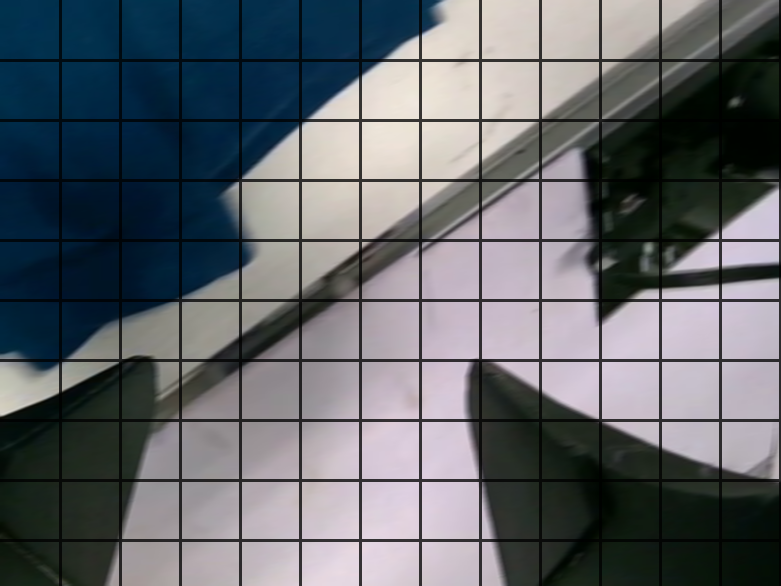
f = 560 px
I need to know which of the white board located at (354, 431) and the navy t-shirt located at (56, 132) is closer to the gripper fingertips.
The navy t-shirt.

